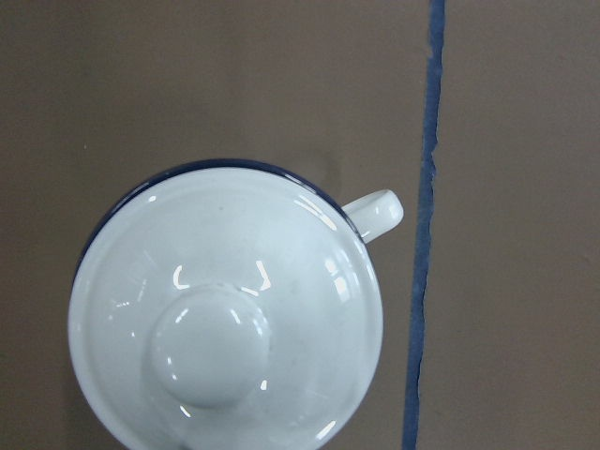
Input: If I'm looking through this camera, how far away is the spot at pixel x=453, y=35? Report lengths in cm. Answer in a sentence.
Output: The spot at pixel x=453, y=35 sits 25.4 cm from the camera.
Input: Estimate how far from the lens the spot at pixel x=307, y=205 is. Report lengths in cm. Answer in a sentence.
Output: Judging by eye, the spot at pixel x=307, y=205 is 14.5 cm from the camera.
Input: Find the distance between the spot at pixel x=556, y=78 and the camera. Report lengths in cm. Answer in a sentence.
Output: Judging by eye, the spot at pixel x=556, y=78 is 26.0 cm from the camera.
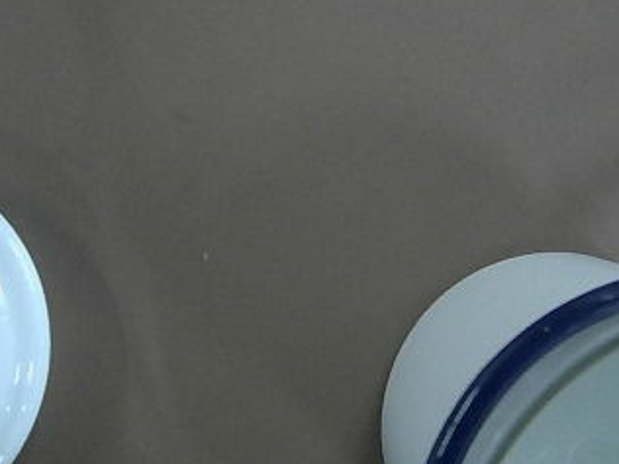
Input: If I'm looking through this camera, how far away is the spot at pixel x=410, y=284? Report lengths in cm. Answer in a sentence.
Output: The spot at pixel x=410, y=284 sits 26.5 cm from the camera.
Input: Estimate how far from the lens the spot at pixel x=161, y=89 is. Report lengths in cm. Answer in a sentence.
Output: Judging by eye, the spot at pixel x=161, y=89 is 25.9 cm from the camera.
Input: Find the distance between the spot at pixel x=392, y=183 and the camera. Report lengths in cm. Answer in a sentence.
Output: Judging by eye, the spot at pixel x=392, y=183 is 26.3 cm from the camera.
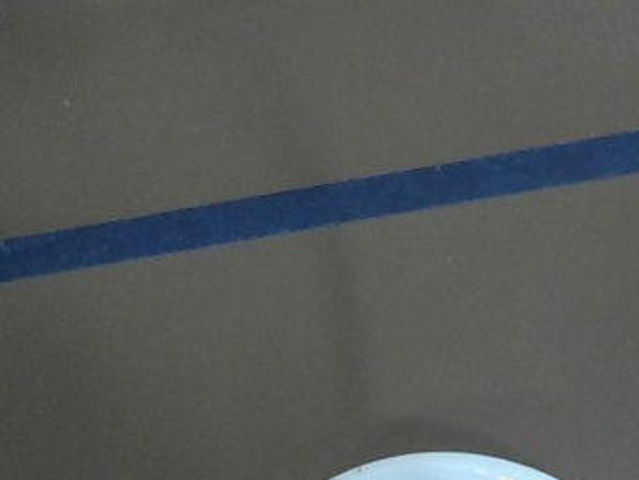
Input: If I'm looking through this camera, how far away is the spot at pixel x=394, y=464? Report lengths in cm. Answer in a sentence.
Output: The spot at pixel x=394, y=464 sits 18.8 cm from the camera.
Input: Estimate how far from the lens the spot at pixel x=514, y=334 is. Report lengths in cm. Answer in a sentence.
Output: Judging by eye, the spot at pixel x=514, y=334 is 19.5 cm from the camera.
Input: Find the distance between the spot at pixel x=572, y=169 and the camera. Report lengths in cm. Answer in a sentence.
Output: Judging by eye, the spot at pixel x=572, y=169 is 19.8 cm from the camera.
